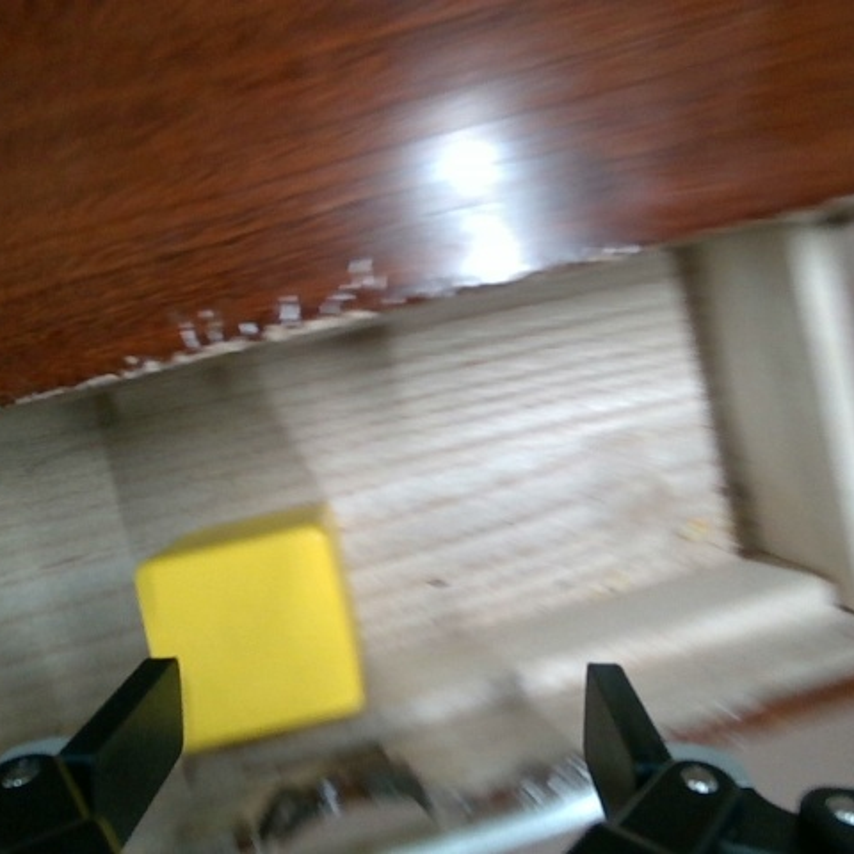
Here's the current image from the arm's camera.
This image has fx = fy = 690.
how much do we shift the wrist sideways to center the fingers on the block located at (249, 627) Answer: 3.3 centimetres to the left
